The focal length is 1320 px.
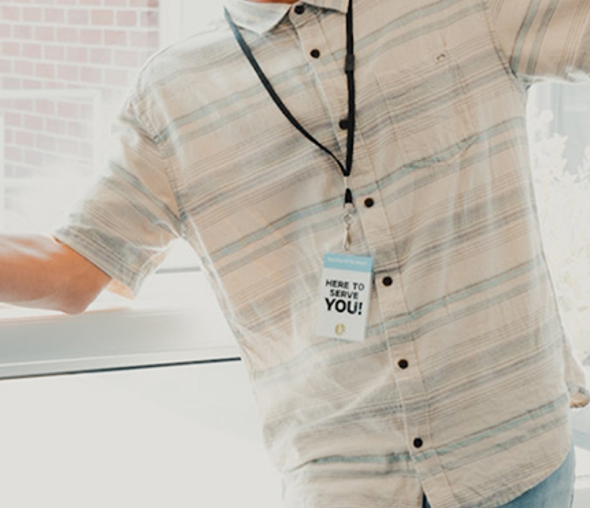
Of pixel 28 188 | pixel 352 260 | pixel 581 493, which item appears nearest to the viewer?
pixel 352 260

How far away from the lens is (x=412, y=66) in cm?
172

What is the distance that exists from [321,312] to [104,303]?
441 mm

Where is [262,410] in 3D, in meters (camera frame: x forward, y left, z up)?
(1.85, 0.05, -0.21)

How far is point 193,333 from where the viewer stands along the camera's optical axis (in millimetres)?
2077

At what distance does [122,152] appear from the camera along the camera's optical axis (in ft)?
5.83

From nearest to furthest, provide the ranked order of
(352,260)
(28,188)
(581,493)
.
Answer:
(352,260)
(28,188)
(581,493)

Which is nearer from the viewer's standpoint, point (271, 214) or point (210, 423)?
point (271, 214)

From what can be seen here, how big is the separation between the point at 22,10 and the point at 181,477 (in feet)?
2.66

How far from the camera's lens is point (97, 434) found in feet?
7.07

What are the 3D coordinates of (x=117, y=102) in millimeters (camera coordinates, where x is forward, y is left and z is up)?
(2081, 281, 240)

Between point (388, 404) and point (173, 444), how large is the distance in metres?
0.59

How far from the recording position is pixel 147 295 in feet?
6.95

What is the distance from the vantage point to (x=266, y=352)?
5.95 ft

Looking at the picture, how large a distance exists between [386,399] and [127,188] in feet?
1.44

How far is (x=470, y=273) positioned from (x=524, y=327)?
11 centimetres

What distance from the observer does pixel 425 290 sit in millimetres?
1714

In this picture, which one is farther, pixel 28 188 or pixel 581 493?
pixel 581 493

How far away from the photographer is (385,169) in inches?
67.5

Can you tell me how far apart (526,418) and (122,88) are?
0.82 metres

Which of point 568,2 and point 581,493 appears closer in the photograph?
point 568,2

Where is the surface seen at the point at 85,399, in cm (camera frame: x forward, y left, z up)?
(213, 33, -23)

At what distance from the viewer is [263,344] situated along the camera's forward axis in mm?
1811
